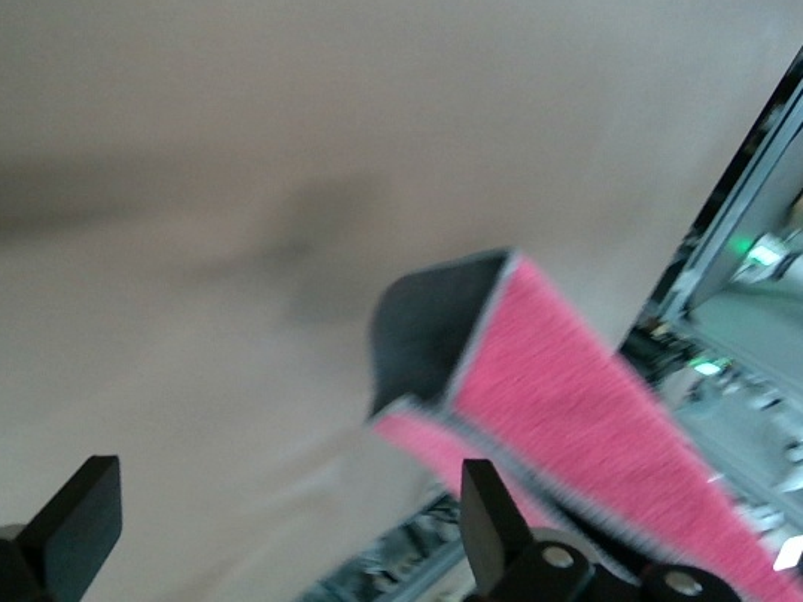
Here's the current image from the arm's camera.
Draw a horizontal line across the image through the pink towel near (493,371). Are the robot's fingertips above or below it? below
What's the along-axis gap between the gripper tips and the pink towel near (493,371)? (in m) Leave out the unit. 0.131
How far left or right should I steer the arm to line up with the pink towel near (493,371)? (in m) right 0.094
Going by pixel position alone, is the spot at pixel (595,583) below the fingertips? yes
